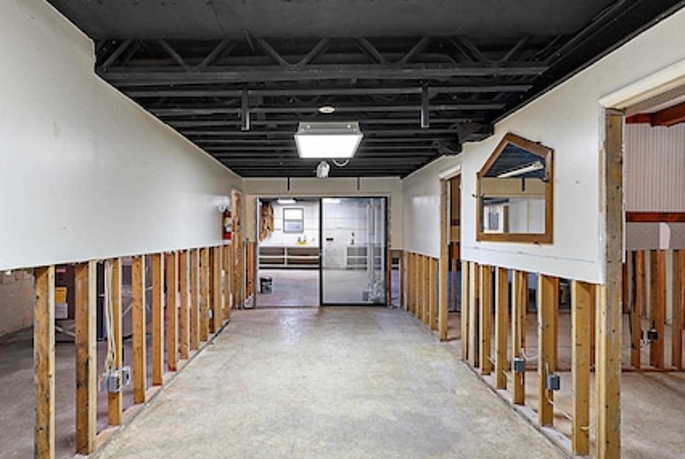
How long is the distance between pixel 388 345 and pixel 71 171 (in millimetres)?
4360

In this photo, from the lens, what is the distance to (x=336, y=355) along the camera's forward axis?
5541mm

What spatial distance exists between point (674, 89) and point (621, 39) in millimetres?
367

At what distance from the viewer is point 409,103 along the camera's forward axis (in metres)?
4.32

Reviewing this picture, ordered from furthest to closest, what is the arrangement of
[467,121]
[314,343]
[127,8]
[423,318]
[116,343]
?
[423,318] → [314,343] → [467,121] → [116,343] → [127,8]

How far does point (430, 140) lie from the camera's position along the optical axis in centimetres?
578

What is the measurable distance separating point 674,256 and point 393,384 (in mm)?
3698

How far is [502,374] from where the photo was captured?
4435 millimetres

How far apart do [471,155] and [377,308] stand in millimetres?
4294

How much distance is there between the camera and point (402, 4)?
8.41 ft

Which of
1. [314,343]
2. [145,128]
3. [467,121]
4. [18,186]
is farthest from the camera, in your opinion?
[314,343]

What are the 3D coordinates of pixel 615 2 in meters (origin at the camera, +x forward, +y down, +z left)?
(2.58, -1.12, -1.34)

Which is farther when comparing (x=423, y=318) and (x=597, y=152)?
(x=423, y=318)

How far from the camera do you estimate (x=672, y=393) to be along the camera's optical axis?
446cm

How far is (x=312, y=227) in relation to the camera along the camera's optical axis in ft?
56.3

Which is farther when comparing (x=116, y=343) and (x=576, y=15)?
(x=116, y=343)

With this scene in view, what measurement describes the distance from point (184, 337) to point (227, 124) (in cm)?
226

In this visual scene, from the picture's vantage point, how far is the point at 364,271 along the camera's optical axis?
13.1 meters

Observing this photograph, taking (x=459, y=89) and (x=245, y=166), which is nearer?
(x=459, y=89)

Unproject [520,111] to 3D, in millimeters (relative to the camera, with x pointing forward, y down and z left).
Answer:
(4058, -923, -1390)

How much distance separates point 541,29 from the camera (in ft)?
9.57

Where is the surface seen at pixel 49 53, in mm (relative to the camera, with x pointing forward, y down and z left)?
(2429, -889, 1494)

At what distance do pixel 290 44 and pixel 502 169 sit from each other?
230 centimetres
